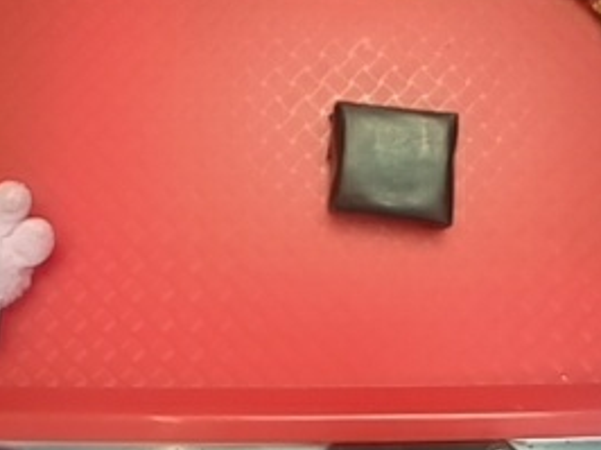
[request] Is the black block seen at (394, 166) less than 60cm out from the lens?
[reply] yes
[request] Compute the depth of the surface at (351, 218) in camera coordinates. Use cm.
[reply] roughly 29.1cm
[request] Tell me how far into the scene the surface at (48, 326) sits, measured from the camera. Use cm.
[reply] roughly 29.2cm
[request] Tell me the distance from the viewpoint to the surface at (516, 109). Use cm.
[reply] roughly 29.2cm
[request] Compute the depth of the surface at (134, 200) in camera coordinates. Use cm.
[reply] roughly 29.5cm
